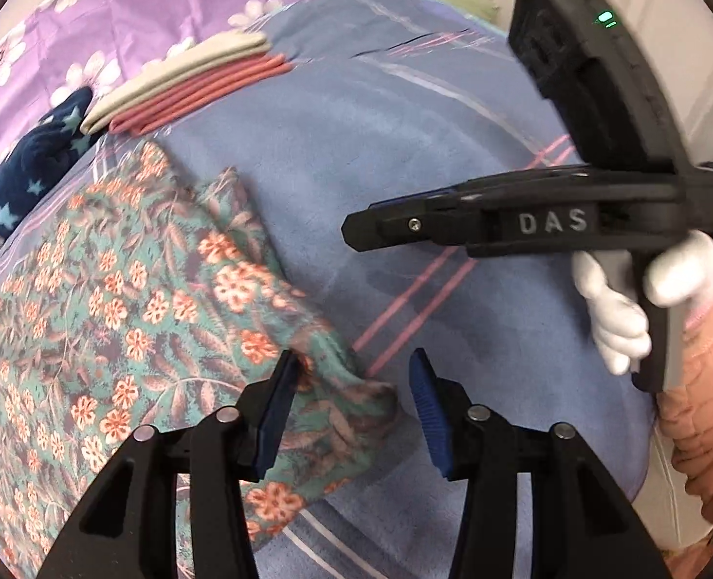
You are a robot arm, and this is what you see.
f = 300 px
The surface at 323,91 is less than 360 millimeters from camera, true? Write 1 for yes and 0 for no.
1

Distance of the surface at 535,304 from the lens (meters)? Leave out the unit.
0.158

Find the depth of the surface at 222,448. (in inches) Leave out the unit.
2.5

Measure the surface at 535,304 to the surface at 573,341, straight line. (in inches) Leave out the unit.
1.4

